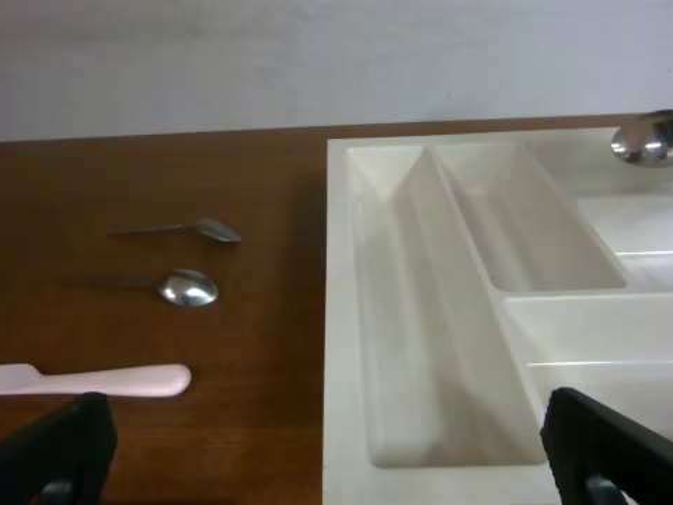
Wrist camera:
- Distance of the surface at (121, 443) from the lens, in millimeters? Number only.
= 244
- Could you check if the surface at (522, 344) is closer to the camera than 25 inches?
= Yes.
